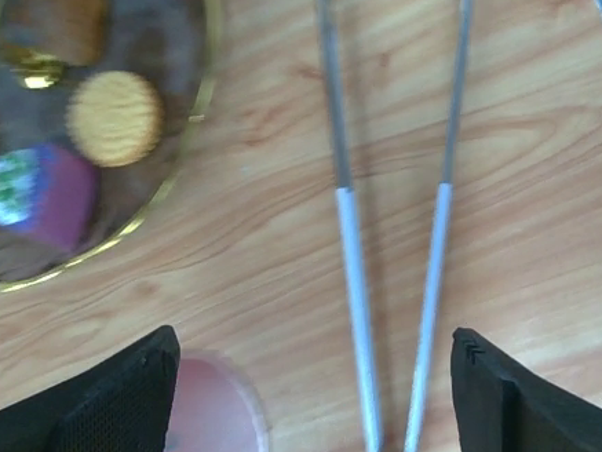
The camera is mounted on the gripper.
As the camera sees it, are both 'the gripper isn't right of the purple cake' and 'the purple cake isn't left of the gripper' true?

no

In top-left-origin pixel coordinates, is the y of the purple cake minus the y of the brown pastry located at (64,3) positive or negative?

positive

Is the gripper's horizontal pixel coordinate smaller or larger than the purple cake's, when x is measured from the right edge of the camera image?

smaller

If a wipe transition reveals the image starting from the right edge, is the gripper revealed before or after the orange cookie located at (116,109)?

before

